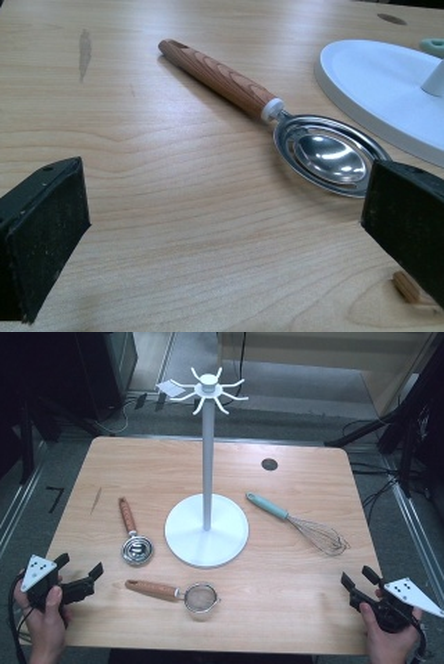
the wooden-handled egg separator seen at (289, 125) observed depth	0.195 meters.
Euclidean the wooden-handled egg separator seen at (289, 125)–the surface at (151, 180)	0.095 meters.
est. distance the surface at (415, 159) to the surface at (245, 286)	0.168 meters.
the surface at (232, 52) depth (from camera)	0.290 meters.
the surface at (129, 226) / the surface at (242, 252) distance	0.052 meters.
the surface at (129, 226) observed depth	0.133 meters.
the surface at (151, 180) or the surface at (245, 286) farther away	The surface at (151, 180).
